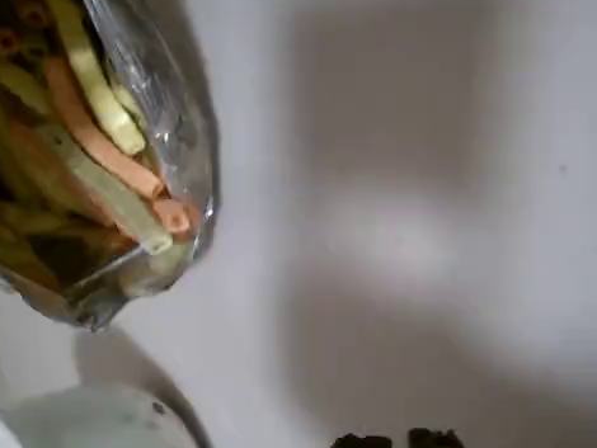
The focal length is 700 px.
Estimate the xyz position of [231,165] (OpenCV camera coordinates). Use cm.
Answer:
(-1.8, -1.6, 18.7)

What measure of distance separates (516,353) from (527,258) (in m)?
0.023

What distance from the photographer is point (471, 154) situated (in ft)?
0.436

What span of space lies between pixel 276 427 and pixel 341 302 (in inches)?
2.58

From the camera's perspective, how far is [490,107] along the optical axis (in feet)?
0.415

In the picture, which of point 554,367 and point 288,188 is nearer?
point 554,367

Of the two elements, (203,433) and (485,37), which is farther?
(203,433)

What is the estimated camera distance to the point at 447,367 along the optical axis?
0.156 metres

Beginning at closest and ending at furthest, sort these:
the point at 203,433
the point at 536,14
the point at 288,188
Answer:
the point at 536,14, the point at 288,188, the point at 203,433

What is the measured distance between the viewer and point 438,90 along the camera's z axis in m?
0.133

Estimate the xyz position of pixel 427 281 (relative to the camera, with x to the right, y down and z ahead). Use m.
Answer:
(0.028, 0.013, 0.152)

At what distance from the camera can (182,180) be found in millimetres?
167

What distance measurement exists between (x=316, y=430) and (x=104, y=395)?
8.9 centimetres

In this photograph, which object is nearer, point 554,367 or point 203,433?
point 554,367

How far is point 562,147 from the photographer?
0.389 ft

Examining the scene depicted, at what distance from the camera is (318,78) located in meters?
0.155

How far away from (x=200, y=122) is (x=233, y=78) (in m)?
0.017

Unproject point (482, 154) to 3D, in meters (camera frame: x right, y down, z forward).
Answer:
(0.035, -0.014, 0.131)

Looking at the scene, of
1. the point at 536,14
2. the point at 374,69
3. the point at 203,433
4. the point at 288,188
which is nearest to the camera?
the point at 536,14

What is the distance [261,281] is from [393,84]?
76mm

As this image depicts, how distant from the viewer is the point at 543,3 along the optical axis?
0.111 m

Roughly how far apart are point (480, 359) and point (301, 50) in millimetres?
81

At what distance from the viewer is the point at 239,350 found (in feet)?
0.705
